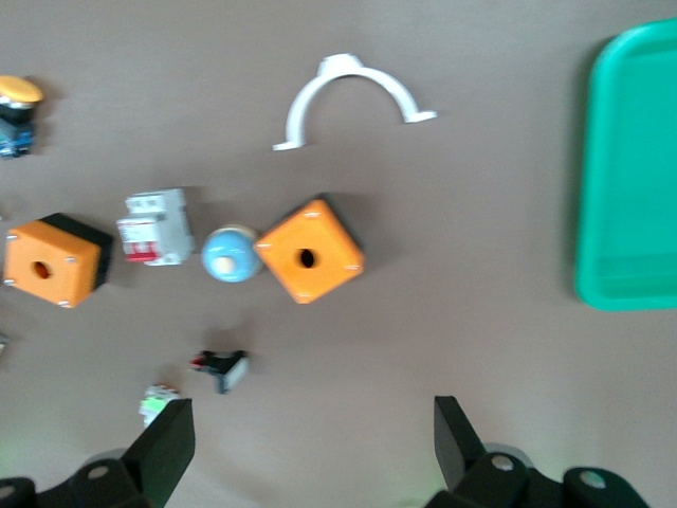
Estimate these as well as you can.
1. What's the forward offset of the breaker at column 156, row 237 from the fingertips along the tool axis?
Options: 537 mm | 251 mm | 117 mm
251 mm
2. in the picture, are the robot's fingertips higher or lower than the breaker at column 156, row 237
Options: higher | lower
lower
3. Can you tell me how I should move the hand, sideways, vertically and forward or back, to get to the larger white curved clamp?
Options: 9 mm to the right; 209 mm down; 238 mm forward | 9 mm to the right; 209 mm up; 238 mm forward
9 mm to the right; 209 mm up; 238 mm forward
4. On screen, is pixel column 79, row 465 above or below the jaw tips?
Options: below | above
below
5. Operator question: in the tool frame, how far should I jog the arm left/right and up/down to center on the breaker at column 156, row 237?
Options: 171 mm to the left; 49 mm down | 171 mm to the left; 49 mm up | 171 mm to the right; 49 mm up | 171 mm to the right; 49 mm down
171 mm to the left; 49 mm up
